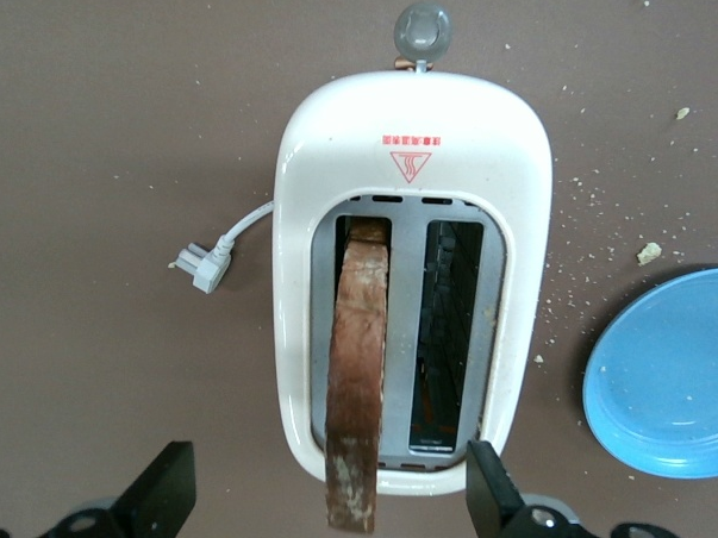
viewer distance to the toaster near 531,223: 8.0 in.
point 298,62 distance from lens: 13.2 in.
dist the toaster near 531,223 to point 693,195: 9.2 in.
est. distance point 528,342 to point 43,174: 15.3 in.
